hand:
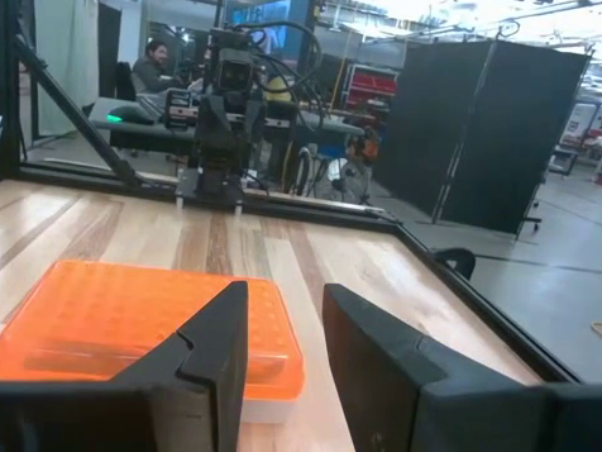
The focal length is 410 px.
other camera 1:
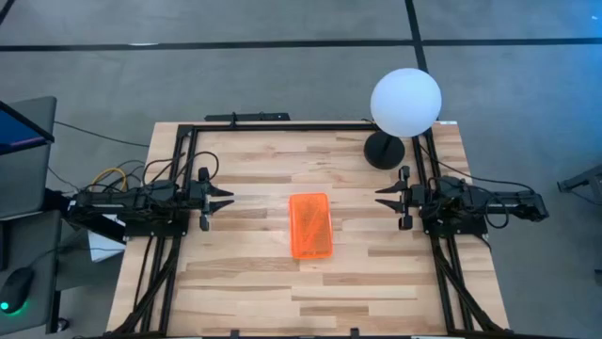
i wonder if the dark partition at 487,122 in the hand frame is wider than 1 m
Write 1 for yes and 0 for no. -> 1
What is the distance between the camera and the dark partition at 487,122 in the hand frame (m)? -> approximately 3.67 m
